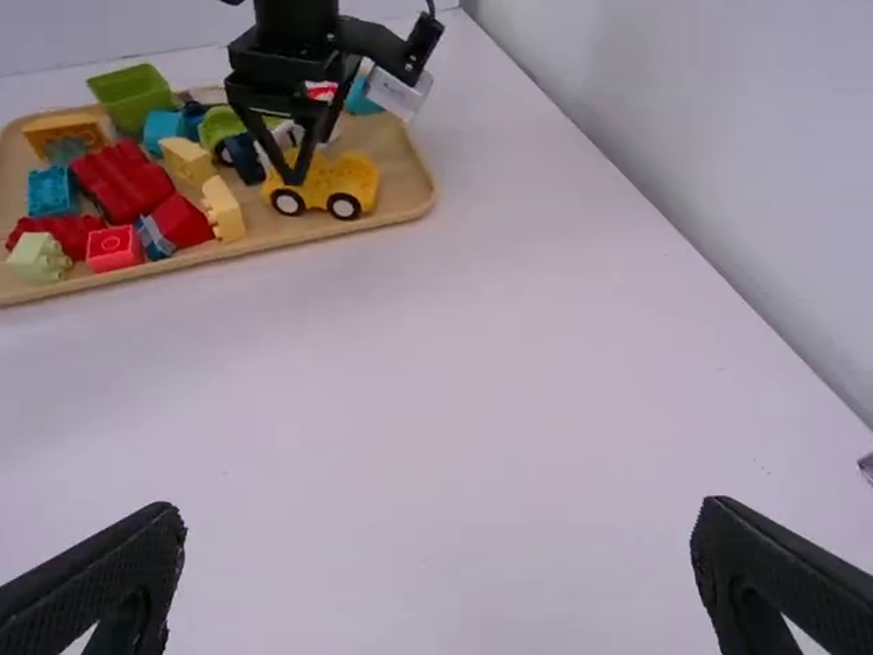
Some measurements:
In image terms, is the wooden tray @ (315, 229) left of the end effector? yes
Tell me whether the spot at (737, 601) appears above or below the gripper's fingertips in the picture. below
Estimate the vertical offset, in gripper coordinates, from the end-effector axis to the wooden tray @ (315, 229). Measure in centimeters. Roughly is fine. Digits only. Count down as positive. 4
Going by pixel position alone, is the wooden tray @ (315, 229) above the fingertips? yes
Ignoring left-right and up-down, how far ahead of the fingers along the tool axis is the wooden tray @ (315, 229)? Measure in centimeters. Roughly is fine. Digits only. 36
